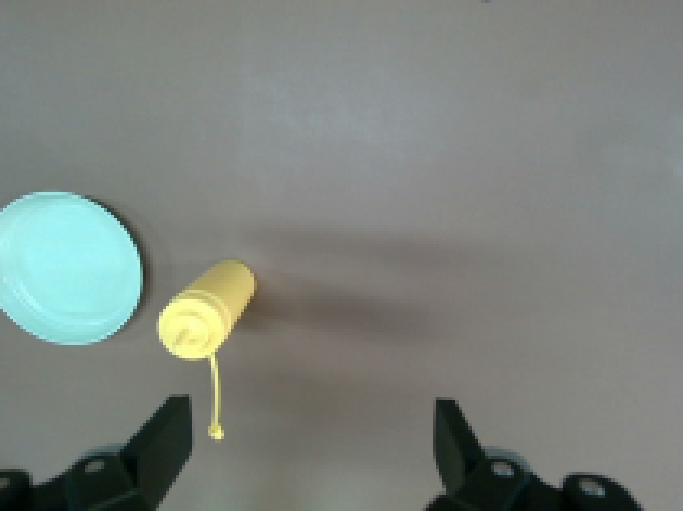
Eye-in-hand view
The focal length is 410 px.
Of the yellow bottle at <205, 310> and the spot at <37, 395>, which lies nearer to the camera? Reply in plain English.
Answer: The nearer one is the yellow bottle at <205, 310>.
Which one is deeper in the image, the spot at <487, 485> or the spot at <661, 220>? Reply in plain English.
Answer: The spot at <661, 220> is farther.
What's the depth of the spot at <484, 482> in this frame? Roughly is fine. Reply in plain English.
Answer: It's about 10 centimetres away.
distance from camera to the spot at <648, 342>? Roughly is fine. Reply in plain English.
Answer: Depth: 56 centimetres.
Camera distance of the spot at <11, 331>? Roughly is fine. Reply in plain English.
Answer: Around 56 centimetres.
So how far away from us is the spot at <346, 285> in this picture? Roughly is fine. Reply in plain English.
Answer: 54 centimetres, roughly.
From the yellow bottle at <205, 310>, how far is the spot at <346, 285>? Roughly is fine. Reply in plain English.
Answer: 21 centimetres or so.
